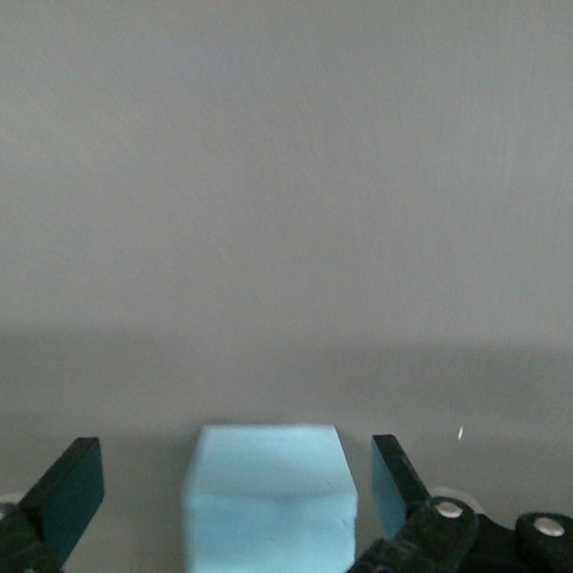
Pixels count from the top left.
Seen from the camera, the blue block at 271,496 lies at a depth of seventeen centimetres.
